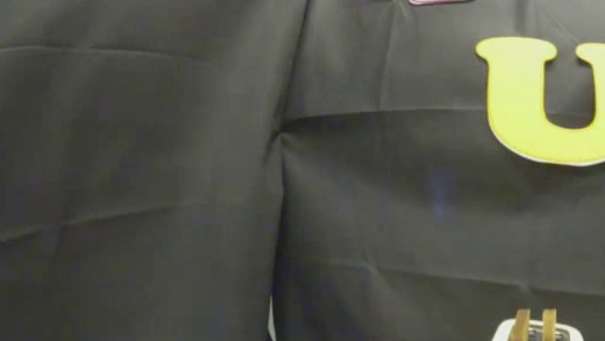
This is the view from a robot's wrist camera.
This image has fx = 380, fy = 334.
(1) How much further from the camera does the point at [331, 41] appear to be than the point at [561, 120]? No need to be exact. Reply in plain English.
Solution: The point at [331, 41] is 0.41 m farther back.
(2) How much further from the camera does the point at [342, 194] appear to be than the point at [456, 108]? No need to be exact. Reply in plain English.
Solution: The point at [342, 194] is 0.15 m farther back.
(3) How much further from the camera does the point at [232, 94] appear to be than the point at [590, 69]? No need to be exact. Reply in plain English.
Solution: The point at [232, 94] is 0.37 m farther back.
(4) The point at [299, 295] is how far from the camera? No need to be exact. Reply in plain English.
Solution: It's roughly 0.95 m from the lens.
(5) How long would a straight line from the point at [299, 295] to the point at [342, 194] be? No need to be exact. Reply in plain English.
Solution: Looks like 0.33 m.
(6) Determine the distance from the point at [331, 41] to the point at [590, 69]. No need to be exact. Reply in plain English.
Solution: 0.67 m or so.
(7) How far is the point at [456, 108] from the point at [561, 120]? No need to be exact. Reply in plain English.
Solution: Estimated: 0.22 m.
